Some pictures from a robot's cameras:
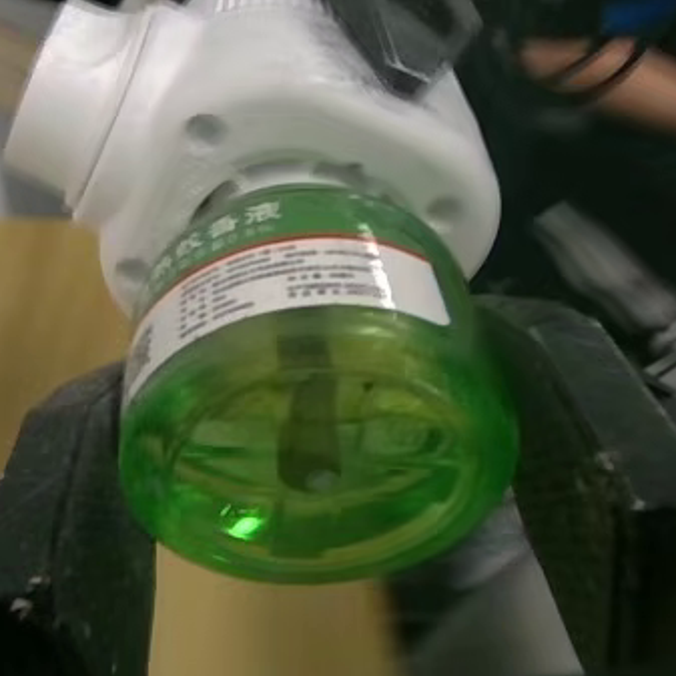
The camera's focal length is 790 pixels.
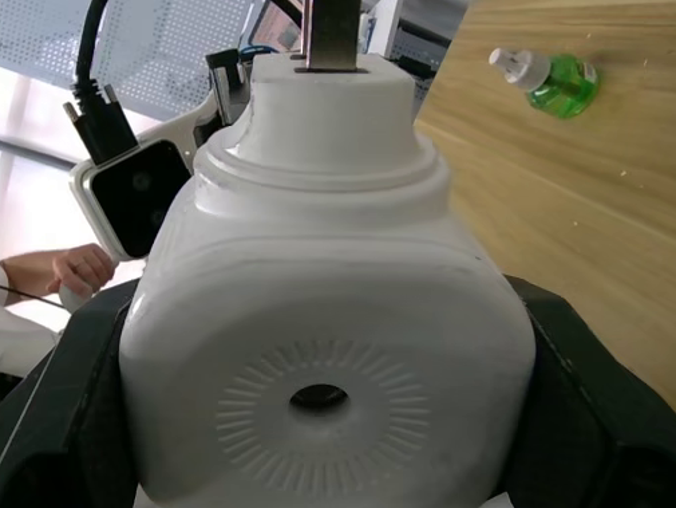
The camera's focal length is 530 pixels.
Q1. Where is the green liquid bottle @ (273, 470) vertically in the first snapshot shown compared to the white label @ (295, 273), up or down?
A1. down

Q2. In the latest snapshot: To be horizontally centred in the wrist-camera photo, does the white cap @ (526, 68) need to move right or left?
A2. left

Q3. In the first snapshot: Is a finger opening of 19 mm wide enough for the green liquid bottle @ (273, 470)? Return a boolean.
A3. false

